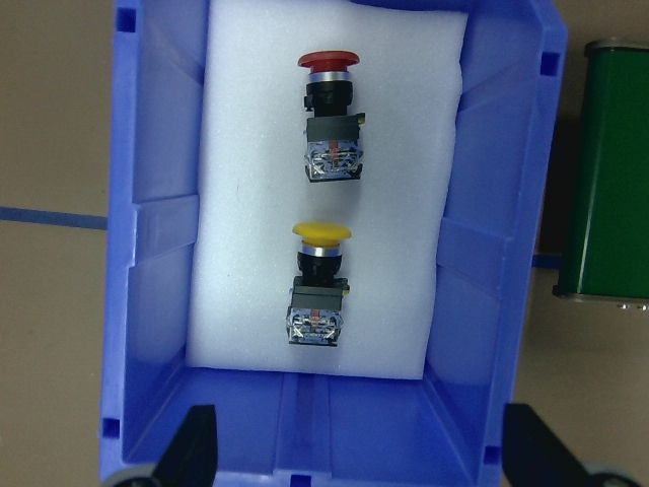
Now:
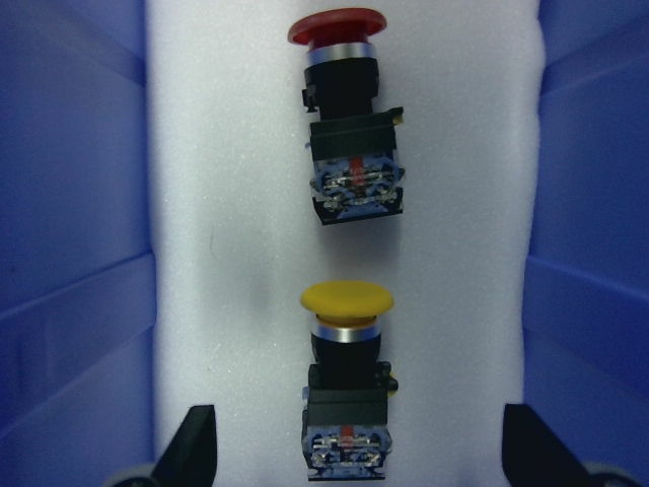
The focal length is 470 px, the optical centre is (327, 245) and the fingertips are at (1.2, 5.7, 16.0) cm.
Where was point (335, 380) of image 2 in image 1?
[310, 281]
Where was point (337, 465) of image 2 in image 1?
[307, 334]
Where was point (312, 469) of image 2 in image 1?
[292, 337]
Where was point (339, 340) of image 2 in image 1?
[314, 255]
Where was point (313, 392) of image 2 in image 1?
[296, 287]
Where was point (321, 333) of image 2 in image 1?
[304, 250]
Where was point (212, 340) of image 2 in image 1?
[232, 256]
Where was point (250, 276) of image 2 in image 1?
[261, 215]
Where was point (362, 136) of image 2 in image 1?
[338, 129]
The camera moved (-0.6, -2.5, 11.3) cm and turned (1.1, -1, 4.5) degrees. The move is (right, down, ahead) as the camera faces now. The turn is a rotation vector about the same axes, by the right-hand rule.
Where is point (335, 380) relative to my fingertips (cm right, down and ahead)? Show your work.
In image 1: (310, 281)
Lens distortion: small
With the camera's turn undone = (310, 281) rotated by (-1.1, 1, -4.5) degrees = (321, 291)
Shift in y = 291 - 380 = -89 px
Pixels from centre = 291 - 245 = 46 px
Depth = (focal length * move down - pixels from centre * move ahead) / shift = (470 * (-2.5) - 46 * 11.3) / (-89) = (-1175 - 519.8) / (-89) = -1694.8 / (-89) = 19.0 cm
Right of the camera = (x - centre x) * depth / focal length = (335 - 327) * 19.0 / 470 = 0.3 cm
Down from the camera = (y - centre y) * depth / focal length = (380 - 245) * 19.0 / 470 = 5.5 cm
Offset = (right, down, depth) - fingertips = (0.3, 5.5, 19.0) - (1.2, 5.7, 16.0) = (-0.9, -0.2, 3.0) cm
Would the fingertips close on that exact spot? no
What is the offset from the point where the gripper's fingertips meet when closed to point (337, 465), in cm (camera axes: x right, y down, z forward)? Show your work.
In image 1: (307, 334)
Lens distortion: small
With the camera's turn undone = (307, 334) rotated by (-1.1, 1, -4.5) degrees = (323, 344)
Shift in y = 344 - 465 = -121 px
Pixels from centre = 344 - 245 = 99 px
Depth = (focal length * move down - pixels from centre * move ahead) / shift = (470 * (-2.5) - 99 * 11.3) / (-121) = (-1175 - 1118.7) / (-121) = -2293.7 / (-121) = 19.0 cm
Right of the camera = (x - centre x) * depth / focal length = (337 - 327) * 19.0 / 470 = 0.4 cm
Down from the camera = (y - centre y) * depth / focal length = (465 - 245) * 19.0 / 470 = 8.9 cm
Offset = (right, down, depth) - fingertips = (0.4, 8.9, 19.0) - (1.2, 5.7, 16.0) = (-0.8, 3.2, 3.0) cm
Would the fingertips close on that exact spot? no
